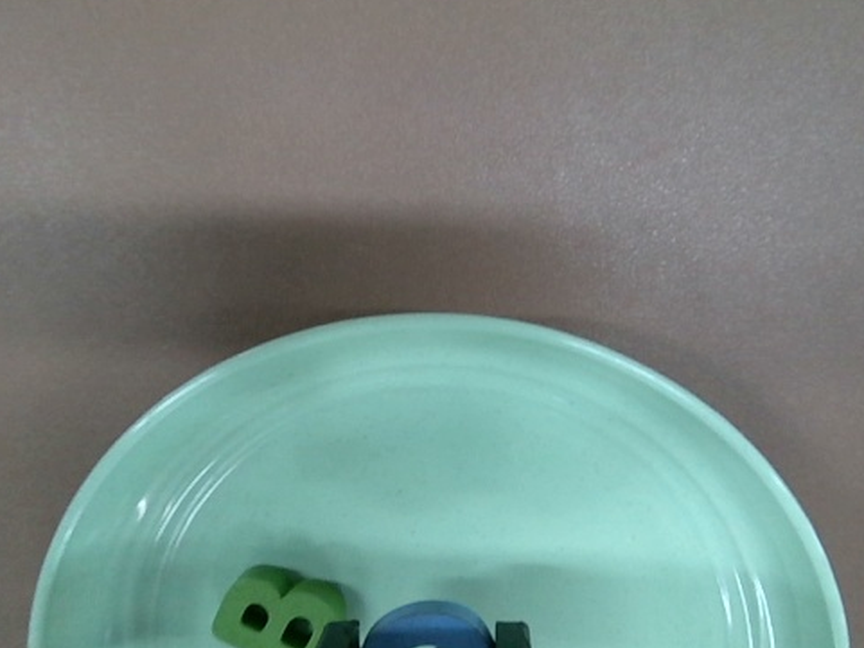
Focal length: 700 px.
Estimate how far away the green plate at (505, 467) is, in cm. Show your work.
Physical span ≈ 17.5 cm
Edge pixels: (58, 531), (829, 567)
Apparent span = √((829 − 58)² + (567 − 531)²) = 772 px
Distance = focal length × physical span / apparent span = 700 × 17.5 / 772 = 15.9 cm
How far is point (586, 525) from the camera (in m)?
0.178
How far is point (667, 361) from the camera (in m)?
0.172
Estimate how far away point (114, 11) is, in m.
0.157
